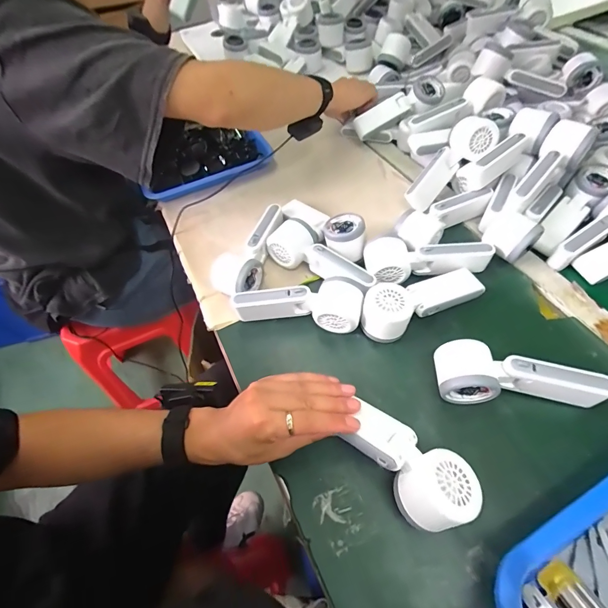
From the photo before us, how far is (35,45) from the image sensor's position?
0.415m

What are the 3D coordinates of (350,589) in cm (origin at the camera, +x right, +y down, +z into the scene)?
(4.0, 24.9, 30.4)

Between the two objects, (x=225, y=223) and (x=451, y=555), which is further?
(x=225, y=223)

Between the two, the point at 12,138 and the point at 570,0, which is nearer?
the point at 12,138

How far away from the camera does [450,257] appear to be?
0.467 meters

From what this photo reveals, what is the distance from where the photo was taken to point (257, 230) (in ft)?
1.702

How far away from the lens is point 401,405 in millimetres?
394

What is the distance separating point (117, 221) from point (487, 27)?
3.140 ft

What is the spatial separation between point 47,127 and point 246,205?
11.64 inches

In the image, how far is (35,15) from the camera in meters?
0.412

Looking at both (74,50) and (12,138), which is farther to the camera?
(12,138)

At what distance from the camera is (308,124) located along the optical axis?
1.974ft

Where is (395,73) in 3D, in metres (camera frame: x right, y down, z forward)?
(0.204, -0.515, 0.778)

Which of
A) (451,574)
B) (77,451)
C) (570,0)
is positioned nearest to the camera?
(451,574)

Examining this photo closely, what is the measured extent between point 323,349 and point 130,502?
36.5 centimetres

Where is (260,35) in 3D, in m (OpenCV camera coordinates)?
(-0.119, -0.742, 0.962)

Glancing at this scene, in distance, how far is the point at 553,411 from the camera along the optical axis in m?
0.378

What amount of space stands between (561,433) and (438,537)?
0.173 meters

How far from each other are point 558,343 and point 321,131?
0.563 meters

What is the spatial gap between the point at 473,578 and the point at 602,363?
0.278m

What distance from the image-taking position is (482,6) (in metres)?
0.845

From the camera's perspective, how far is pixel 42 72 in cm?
43.3

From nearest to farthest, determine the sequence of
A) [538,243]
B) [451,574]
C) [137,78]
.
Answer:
[451,574] → [137,78] → [538,243]
